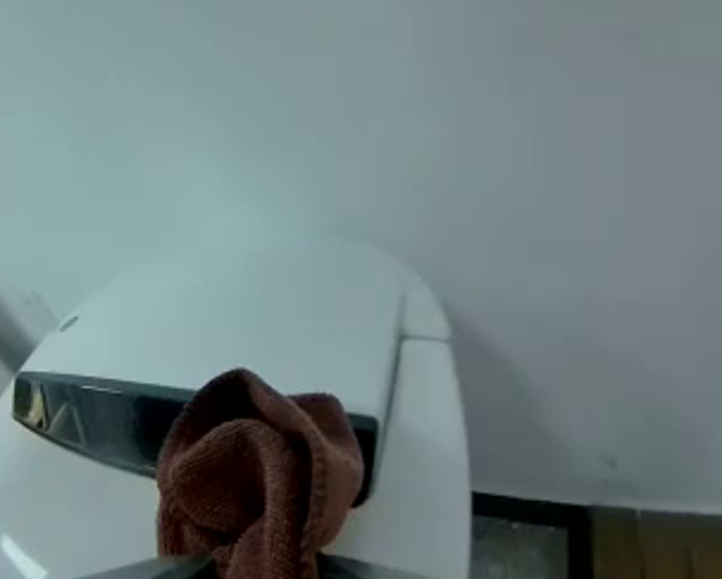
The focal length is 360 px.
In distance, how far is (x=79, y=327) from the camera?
23.9cm

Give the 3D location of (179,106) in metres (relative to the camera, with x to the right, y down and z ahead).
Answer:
(-0.145, -0.167, 0.280)

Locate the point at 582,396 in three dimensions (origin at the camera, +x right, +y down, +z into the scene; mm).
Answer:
(246, 104, 372)

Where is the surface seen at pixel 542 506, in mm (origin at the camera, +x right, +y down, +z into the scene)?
(304, 318, 497)

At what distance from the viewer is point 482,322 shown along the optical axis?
352 mm

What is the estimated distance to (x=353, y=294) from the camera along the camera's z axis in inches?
9.11

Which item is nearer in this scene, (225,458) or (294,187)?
(225,458)

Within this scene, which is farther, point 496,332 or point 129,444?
point 496,332

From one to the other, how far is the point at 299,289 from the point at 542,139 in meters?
0.202

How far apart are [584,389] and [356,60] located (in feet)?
1.218

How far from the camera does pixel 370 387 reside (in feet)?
0.534

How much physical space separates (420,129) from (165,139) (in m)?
0.220

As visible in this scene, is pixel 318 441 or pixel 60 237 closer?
pixel 318 441

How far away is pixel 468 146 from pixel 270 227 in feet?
0.591

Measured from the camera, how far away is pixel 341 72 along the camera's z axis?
0.835ft

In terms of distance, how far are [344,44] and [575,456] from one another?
504 millimetres

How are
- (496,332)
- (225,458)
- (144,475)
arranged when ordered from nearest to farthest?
(225,458) → (144,475) → (496,332)

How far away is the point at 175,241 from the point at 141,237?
0.047 m

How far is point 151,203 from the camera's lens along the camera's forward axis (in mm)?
340

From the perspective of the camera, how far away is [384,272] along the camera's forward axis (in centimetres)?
25.7

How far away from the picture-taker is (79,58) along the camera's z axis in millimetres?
256

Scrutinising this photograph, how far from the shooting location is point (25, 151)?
1.036ft

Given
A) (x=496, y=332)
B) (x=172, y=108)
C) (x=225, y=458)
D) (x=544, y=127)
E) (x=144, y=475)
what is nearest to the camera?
(x=225, y=458)
